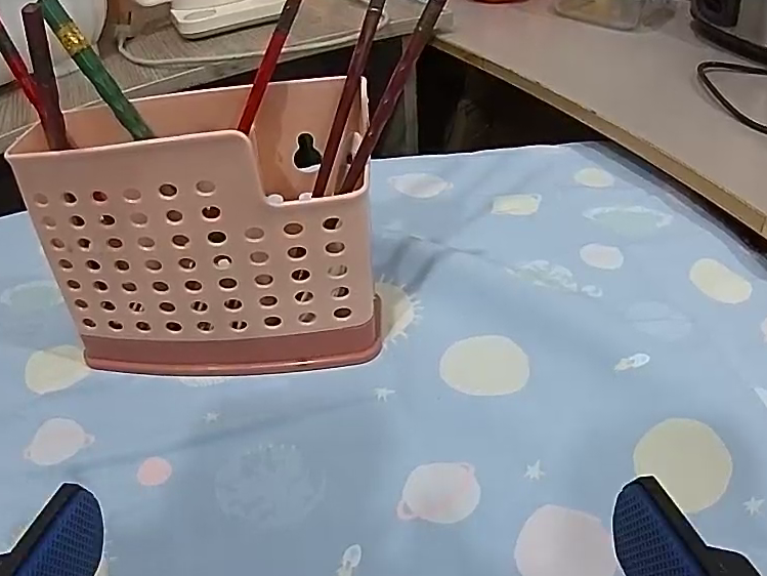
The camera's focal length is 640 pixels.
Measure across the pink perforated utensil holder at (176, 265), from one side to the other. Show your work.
True span ~ 16.1 cm
Edges: (177, 93), (211, 373)
Apparent span = sqrt((211 - 177)**2 + (373 - 93)**2) = 282 px
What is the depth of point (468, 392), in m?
0.336
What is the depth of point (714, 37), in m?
0.671
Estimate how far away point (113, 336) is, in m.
0.357
